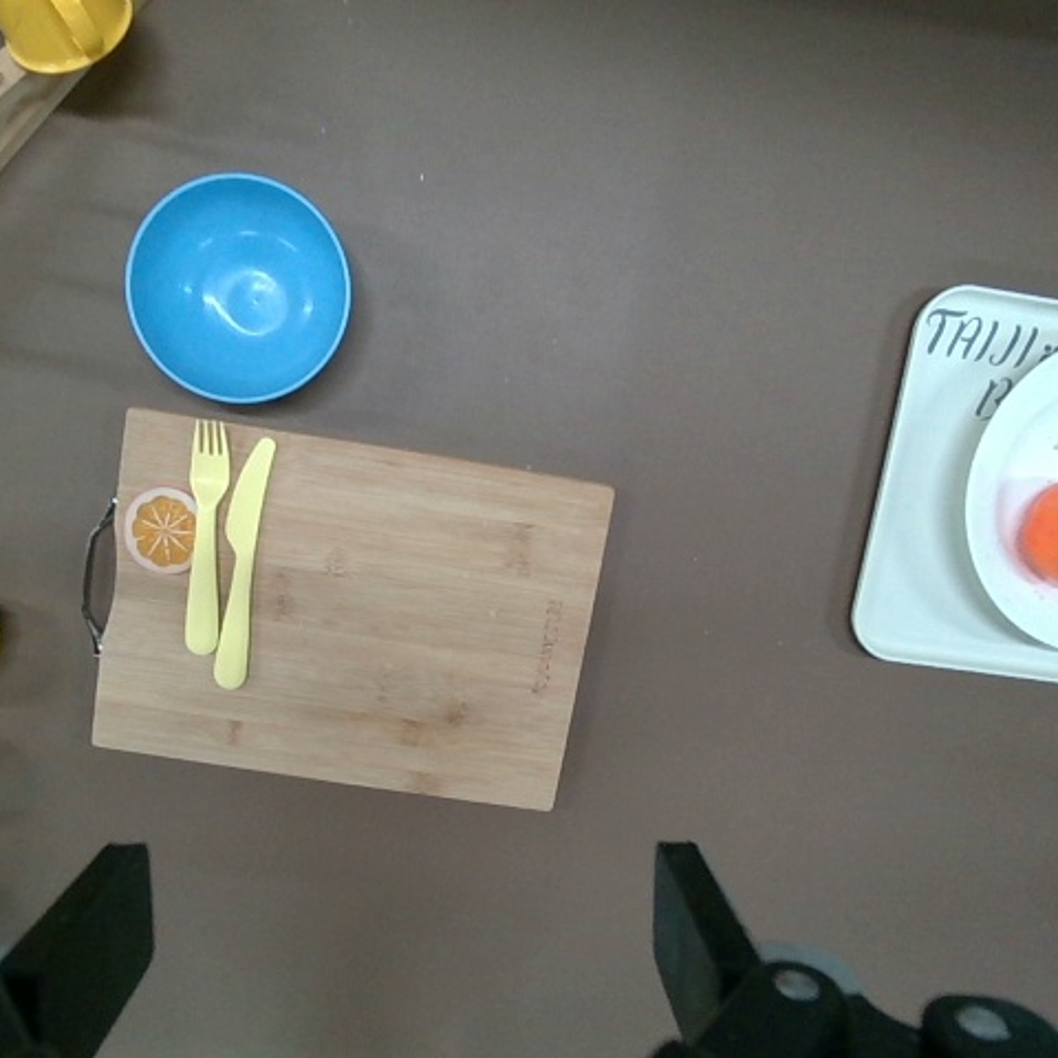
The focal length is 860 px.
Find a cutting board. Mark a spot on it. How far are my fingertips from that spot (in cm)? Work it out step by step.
Where the fingertips would meet: at (405, 861), depth ≈ 16.4 cm
Cutting board: at (384, 629), depth ≈ 59.3 cm
Ahead = object depth − fingertip depth = 59.3 − 16.4 = 42.9 cm
Right of the fingertips ≈ -4.1 cm
Down from the fingertips ≈ 0.1 cm
Distance = √(ahead² + right² + down²) = √(42.9² + (-4.1)² + 0.1²) = 43.1 cm
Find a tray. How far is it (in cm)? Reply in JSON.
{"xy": [909, 563], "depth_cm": 61.2}
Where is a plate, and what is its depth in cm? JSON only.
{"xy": [1008, 450], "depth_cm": 60.4}
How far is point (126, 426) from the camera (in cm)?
56.7
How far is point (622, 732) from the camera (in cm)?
62.5
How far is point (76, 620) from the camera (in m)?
0.60
